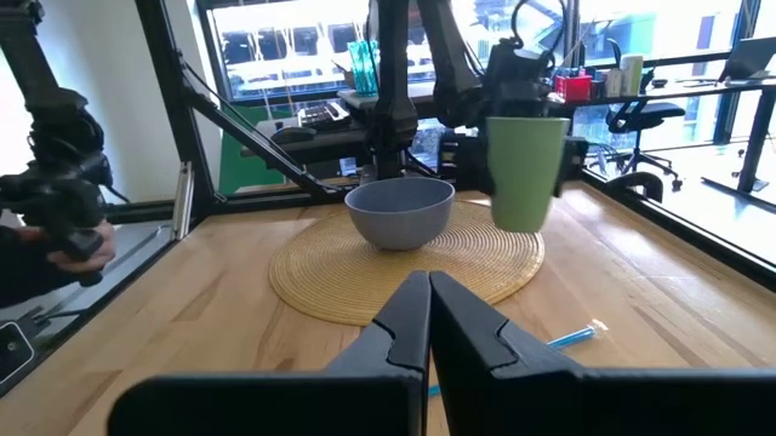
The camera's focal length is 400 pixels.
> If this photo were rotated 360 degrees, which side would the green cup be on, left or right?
Right
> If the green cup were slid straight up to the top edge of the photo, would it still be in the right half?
Yes
